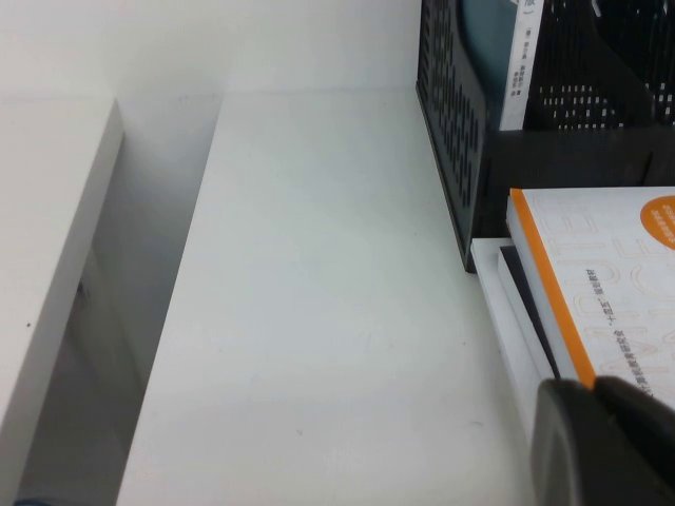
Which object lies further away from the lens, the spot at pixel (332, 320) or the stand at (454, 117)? stand at (454, 117)
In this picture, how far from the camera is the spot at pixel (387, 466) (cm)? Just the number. 29.2
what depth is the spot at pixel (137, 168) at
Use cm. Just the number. 65.1
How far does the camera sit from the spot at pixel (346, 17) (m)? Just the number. 0.559
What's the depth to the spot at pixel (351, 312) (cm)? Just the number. 37.1
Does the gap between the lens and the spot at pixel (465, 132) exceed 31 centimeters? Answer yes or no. Yes.
